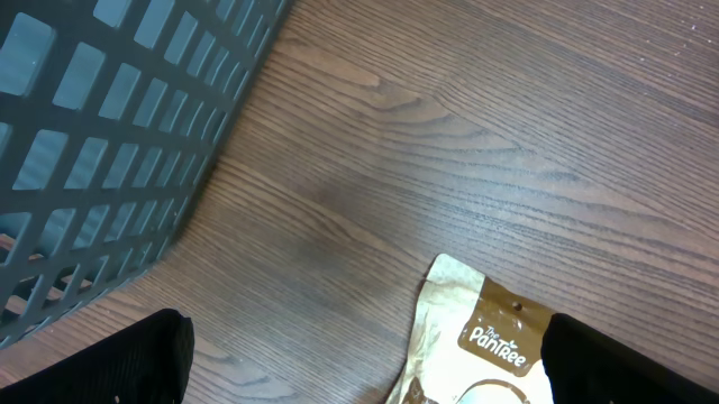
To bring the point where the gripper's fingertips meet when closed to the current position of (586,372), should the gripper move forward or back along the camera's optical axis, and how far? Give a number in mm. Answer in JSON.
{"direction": "back", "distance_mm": 17}

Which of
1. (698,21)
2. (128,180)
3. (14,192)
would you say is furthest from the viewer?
(698,21)

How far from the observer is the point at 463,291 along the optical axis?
308 mm

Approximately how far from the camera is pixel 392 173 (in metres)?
0.318

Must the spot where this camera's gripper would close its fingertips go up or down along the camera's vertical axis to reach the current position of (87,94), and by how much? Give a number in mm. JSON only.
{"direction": "up", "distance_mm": 79}

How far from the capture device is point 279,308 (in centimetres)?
33.1

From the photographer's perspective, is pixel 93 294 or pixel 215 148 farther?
pixel 215 148

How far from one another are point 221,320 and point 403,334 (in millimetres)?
167

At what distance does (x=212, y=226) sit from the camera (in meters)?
0.334

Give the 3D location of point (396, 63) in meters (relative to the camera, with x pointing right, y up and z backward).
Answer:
(0.030, 0.121, -0.315)

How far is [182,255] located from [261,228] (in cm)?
8.0

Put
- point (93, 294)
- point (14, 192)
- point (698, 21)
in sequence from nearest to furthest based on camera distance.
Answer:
point (14, 192) → point (93, 294) → point (698, 21)

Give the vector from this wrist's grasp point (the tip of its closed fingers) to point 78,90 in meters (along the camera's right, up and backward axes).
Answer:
(-0.116, 0.080, -0.054)

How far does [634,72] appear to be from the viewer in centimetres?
30.0

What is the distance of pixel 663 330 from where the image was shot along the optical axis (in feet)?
0.990

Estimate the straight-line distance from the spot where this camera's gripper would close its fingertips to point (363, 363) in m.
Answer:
0.254

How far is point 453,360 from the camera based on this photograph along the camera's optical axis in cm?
30.2

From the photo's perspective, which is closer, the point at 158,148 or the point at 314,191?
the point at 158,148

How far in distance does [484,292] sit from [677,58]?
25.0cm

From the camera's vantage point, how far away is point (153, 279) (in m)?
0.341

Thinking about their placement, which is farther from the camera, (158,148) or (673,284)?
(673,284)

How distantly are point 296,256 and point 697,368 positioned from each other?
0.350m

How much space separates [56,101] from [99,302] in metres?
0.278

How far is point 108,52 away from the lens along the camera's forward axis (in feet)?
0.488

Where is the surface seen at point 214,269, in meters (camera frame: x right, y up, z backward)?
(-0.136, -0.061, -0.335)

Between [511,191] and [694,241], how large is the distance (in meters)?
0.154

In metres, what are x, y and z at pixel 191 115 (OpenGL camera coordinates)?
(-0.113, 0.058, -0.240)
